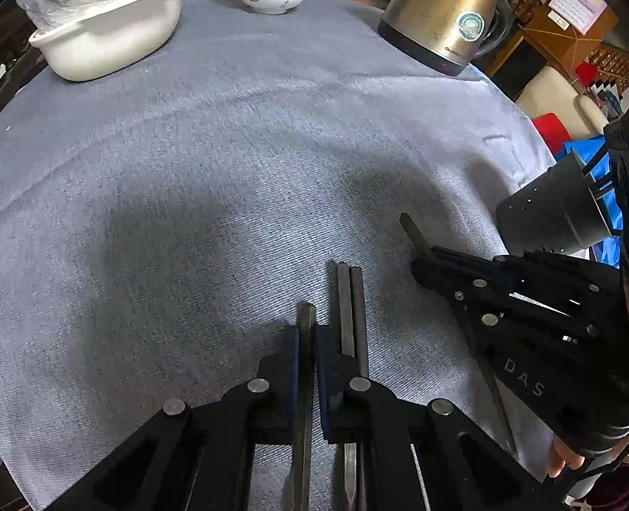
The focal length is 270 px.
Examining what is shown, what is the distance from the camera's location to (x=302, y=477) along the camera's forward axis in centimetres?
9.7

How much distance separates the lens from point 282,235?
143 mm

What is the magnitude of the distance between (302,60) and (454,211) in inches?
7.83

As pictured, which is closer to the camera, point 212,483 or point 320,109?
point 212,483

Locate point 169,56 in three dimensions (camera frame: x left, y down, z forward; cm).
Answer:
(13.8, -19.8, 18.0)

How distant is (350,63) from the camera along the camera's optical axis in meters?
0.23

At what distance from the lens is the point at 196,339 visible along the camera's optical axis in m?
0.11

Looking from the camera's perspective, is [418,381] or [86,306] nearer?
[86,306]

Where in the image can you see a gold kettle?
(442,22)

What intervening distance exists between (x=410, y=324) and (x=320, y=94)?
0.19 m

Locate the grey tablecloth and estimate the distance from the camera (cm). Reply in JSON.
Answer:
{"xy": [215, 183], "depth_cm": 14.4}

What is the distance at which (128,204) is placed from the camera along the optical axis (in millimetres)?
125

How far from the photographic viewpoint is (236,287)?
0.13m

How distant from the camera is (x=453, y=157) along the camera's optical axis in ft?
0.70

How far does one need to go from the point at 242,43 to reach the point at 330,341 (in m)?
0.29

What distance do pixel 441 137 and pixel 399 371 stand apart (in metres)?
0.21

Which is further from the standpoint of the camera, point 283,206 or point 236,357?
point 283,206

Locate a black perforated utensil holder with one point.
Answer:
[552, 214]

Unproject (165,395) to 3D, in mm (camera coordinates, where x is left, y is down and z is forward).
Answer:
(70, 66, 99)

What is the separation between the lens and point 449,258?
14.1cm
